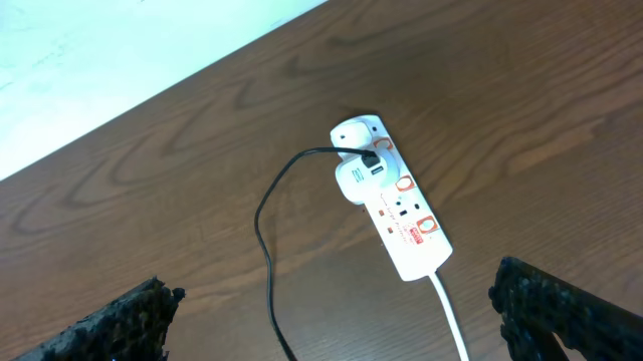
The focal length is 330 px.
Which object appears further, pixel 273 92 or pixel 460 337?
pixel 273 92

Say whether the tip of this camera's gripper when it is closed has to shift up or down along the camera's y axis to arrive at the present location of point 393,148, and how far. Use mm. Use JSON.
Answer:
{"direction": "up", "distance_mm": 72}

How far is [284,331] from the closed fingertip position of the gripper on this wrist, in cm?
34.7

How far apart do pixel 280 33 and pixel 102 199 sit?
0.390 metres

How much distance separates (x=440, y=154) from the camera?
411 millimetres

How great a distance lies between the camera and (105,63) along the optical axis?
0.455 meters

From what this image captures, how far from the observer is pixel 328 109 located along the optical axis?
461 millimetres

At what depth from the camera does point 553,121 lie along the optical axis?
15.25 inches

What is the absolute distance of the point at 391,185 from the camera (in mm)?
389

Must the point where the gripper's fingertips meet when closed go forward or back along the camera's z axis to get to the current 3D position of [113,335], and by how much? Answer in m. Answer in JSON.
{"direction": "back", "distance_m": 0.023}

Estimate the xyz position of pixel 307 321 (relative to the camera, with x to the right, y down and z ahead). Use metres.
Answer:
(-0.013, 0.175, 0.400)

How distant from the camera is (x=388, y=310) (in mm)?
380

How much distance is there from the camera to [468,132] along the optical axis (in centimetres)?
40.9

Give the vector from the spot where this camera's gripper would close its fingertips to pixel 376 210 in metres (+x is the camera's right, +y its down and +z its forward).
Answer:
(0.068, 0.002, 0.291)

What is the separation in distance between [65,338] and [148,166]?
0.503 m

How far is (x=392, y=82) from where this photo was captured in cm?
44.9

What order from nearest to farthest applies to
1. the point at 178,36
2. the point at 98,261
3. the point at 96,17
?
the point at 96,17 → the point at 178,36 → the point at 98,261

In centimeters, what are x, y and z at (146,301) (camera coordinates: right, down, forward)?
(-4.5, 3.2, 8.4)

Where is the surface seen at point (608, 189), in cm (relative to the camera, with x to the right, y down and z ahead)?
(32.0, 1.1, 35.6)

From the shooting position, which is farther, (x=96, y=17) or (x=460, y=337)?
(x=96, y=17)

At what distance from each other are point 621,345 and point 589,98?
0.443 metres

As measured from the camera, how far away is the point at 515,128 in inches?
15.61

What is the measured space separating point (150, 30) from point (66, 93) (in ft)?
0.542

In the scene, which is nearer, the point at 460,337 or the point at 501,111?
the point at 460,337

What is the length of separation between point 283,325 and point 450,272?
21.2 cm

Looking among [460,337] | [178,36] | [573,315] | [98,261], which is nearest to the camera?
[573,315]

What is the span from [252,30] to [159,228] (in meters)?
0.333
